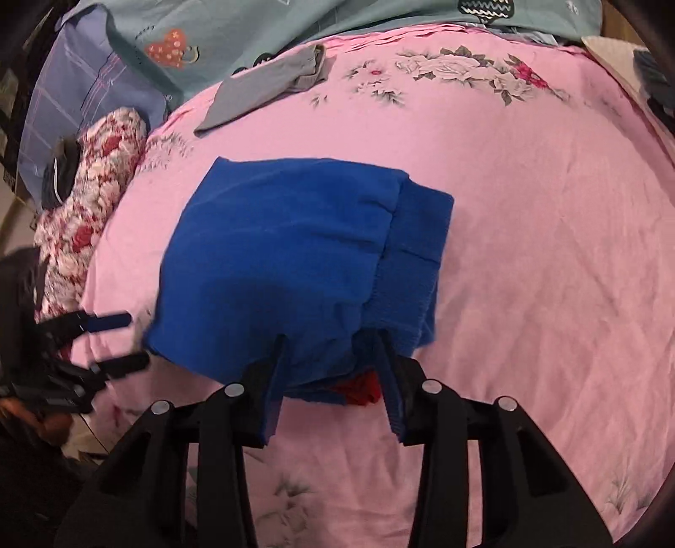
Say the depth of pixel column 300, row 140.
Looks like 282 mm.
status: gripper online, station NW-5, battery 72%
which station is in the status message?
NW-5
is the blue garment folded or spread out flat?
folded
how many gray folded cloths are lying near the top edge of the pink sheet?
one
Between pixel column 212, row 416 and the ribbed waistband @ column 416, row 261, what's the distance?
Somewhere around 115 mm.
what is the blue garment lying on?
It's lying on a pink floral sheet.
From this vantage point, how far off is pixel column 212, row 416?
Looks like 61 mm.
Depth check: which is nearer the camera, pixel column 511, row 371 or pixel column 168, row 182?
Should be pixel column 511, row 371.
